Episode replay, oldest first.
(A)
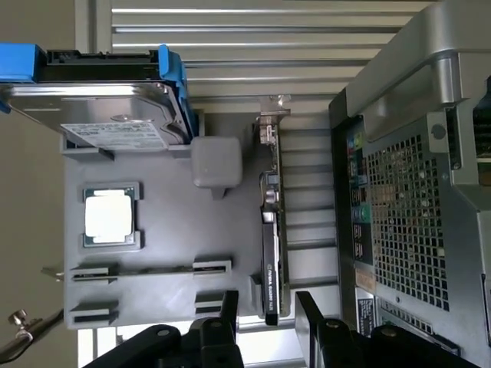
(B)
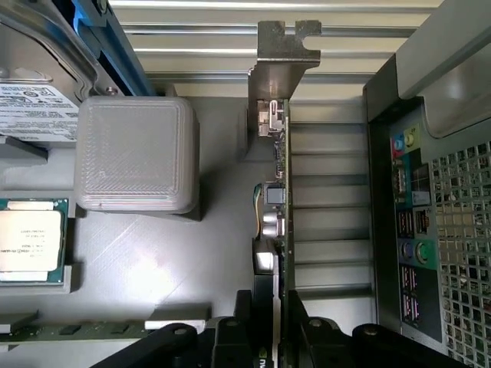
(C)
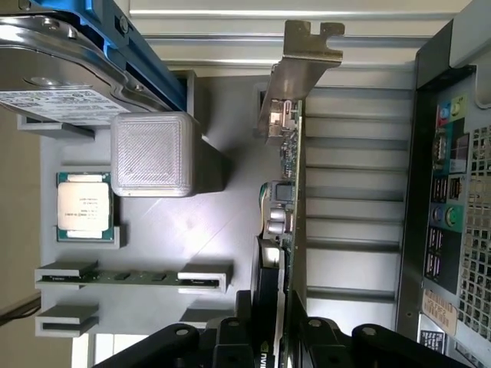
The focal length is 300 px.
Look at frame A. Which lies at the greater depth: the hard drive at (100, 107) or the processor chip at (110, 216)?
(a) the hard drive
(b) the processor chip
(b)
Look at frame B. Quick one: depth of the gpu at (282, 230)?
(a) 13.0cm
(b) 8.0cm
(a)
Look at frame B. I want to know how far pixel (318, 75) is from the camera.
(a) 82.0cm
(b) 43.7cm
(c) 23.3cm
(c)
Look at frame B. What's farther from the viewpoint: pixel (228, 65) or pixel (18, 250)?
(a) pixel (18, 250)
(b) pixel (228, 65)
(b)
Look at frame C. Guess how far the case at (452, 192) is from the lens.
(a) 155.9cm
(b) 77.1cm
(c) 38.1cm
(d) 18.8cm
(d)
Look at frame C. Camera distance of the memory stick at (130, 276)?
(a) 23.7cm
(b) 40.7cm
(a)
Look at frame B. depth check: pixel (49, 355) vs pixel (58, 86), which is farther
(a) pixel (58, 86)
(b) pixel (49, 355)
(b)
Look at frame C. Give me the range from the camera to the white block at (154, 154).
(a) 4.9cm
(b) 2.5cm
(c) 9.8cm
(c)
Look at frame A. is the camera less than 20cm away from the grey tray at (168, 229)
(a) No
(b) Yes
(a)
